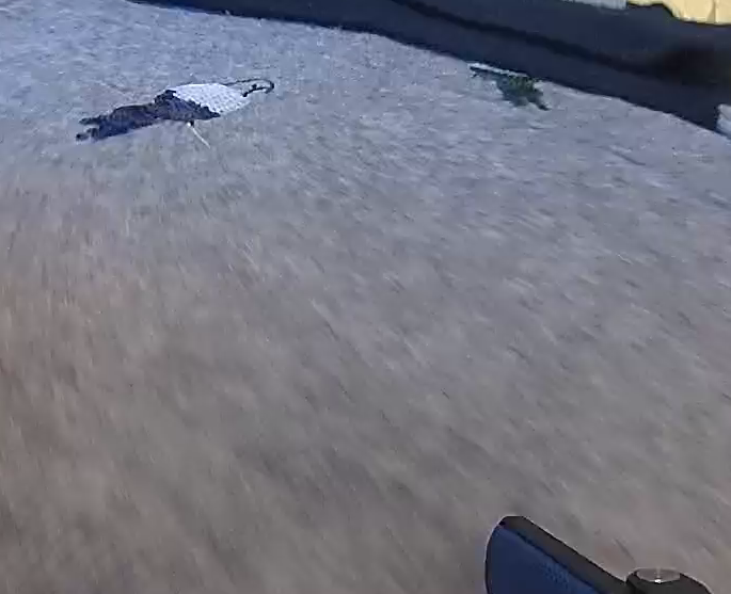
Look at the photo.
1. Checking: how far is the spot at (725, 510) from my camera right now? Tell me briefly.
Roughly 15.6 cm from the viewpoint.
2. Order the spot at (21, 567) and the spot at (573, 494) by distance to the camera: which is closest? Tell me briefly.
The spot at (21, 567) is in front.
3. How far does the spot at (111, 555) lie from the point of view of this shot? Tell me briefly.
Depth: 13.0 cm.
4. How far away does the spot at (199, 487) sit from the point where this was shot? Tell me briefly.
Somewhere near 14.5 cm.
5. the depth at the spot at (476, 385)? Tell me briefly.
The spot at (476, 385) sits about 17.9 cm away.
